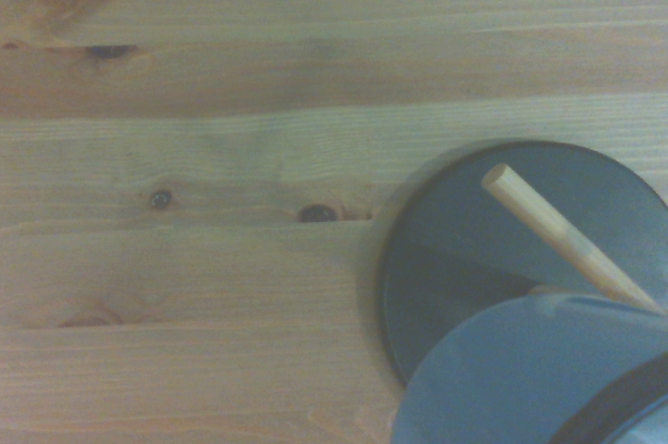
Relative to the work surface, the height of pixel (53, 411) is 0.0 cm.
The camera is 36.4 cm above the work surface.
